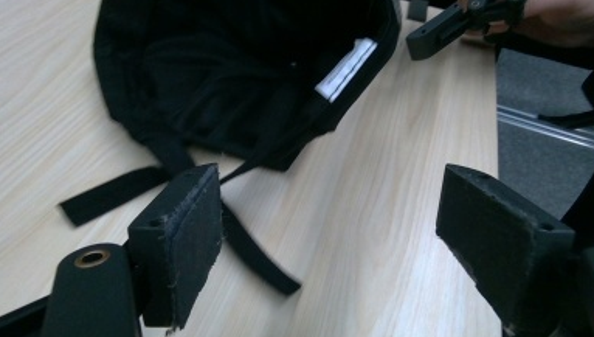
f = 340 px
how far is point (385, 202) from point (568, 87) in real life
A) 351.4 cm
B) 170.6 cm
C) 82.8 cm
B)
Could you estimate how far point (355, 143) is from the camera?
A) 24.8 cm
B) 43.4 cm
A)
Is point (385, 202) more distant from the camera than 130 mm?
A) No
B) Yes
B)
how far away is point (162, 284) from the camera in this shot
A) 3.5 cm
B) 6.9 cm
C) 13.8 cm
B)
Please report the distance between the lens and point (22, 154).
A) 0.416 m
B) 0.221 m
B)
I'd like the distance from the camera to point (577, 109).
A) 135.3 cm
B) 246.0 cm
A)
